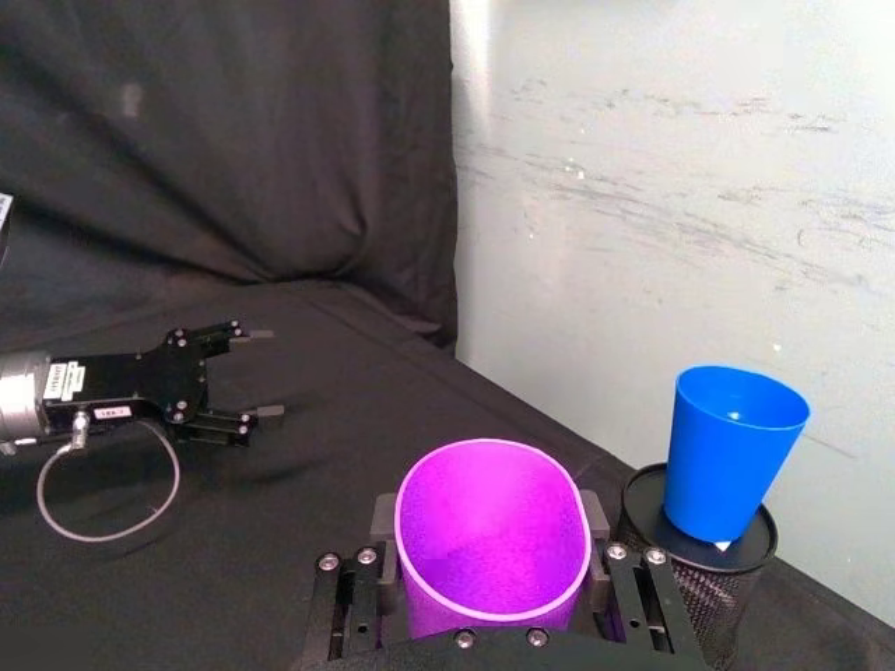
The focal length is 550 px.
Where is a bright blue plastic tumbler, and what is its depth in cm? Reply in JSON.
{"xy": [719, 446], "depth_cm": 26.5}
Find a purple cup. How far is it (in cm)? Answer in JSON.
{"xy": [492, 531], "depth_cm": 17.1}
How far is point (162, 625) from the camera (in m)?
0.345
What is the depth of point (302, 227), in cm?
80.0
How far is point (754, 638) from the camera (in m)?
0.349
